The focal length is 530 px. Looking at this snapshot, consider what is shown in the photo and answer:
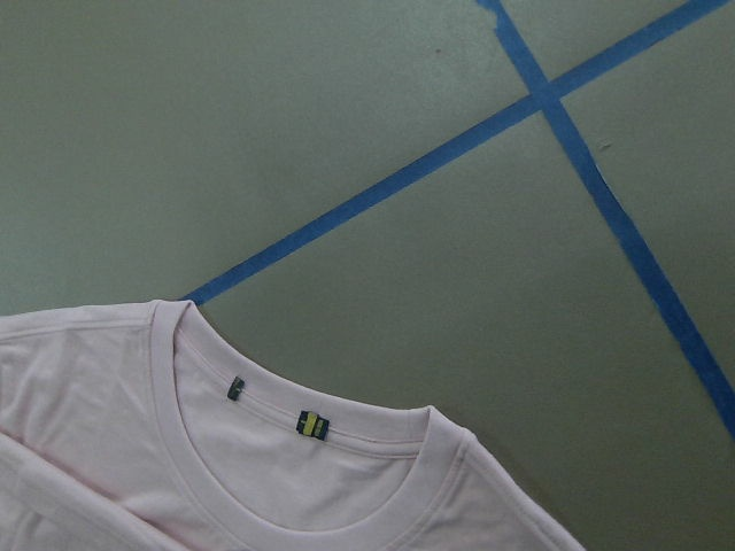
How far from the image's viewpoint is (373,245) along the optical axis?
0.927 ft

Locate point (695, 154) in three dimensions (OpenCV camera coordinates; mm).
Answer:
(148, -54, 240)

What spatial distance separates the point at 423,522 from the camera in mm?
259

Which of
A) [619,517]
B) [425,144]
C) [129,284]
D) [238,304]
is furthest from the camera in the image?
[129,284]

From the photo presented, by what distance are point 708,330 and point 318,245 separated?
190mm

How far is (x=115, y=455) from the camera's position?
0.32 m

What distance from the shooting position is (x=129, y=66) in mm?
347

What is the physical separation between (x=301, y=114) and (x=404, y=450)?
193 millimetres

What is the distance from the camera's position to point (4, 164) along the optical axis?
0.37 m

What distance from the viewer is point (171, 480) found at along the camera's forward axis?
30.5 centimetres

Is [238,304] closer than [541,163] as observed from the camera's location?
No

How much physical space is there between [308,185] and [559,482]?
0.647 ft

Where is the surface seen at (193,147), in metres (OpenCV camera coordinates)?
(-0.107, -0.077, 0.325)

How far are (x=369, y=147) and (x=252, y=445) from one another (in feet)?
0.57

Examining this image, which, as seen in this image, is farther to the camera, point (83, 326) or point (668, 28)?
point (83, 326)

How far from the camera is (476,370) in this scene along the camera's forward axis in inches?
10.20

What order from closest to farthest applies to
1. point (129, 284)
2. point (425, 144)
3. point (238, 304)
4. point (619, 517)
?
1. point (619, 517)
2. point (425, 144)
3. point (238, 304)
4. point (129, 284)

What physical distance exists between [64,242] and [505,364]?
0.946ft

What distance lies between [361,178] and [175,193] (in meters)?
0.12

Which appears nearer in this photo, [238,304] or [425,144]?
[425,144]

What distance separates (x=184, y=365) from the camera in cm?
30.9

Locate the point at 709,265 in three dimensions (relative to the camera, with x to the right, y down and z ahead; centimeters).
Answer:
(15.0, -0.4, 23.3)

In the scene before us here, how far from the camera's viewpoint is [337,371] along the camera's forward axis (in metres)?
0.28
